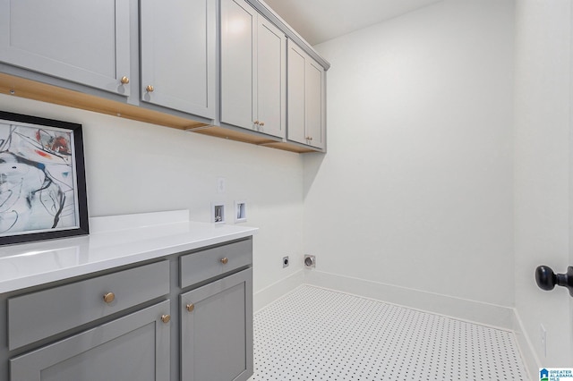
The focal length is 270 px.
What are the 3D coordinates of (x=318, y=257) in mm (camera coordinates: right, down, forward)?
(347, 727, 2957)

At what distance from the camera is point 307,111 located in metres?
2.51

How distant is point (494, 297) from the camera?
2123 millimetres

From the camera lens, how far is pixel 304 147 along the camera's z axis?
253 centimetres

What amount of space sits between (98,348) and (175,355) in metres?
0.32

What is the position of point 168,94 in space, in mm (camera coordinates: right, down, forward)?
(-571, -467, 1315)

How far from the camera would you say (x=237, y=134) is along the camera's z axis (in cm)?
192

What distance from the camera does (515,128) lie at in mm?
1979

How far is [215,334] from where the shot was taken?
4.08ft

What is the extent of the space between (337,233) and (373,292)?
660 mm

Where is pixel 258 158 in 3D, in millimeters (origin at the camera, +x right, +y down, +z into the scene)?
(-249, -280, 2391)

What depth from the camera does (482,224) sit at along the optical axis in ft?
7.11

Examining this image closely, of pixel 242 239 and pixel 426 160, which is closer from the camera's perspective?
pixel 242 239

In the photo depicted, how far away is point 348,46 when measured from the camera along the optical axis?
275cm

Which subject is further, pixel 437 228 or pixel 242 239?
pixel 437 228

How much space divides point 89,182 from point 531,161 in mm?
2356

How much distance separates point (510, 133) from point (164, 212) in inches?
99.1

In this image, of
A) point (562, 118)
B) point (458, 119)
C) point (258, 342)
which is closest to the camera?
point (562, 118)

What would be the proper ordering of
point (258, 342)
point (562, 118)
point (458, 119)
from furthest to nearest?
point (458, 119), point (258, 342), point (562, 118)

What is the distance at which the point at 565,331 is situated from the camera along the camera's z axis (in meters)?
1.02

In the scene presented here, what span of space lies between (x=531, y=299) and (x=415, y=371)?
80 centimetres

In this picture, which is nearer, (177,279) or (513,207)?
(177,279)

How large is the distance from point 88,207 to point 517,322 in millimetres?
2785
